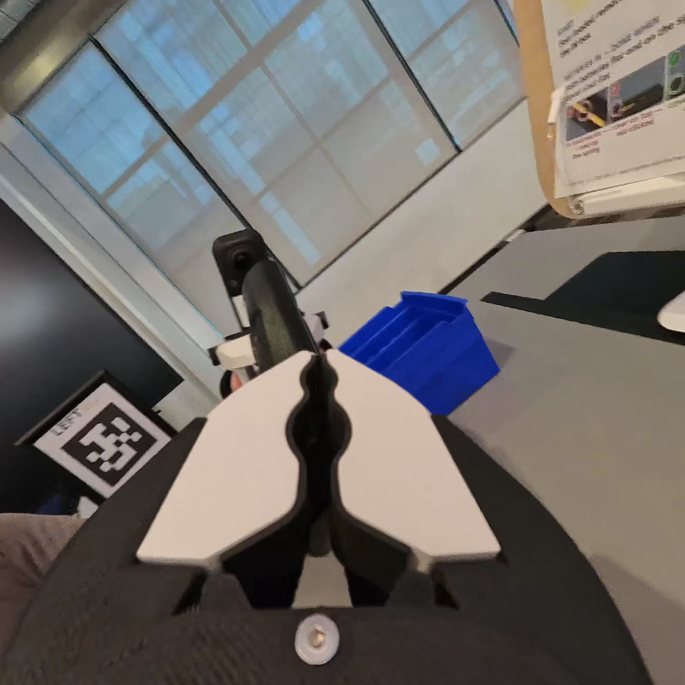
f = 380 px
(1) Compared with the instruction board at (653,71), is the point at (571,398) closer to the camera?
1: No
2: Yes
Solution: 1
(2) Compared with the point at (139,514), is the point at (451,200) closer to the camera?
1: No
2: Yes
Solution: 1
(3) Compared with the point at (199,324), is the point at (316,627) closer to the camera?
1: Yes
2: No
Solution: 1
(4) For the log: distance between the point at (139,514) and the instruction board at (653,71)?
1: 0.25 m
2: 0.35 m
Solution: 2
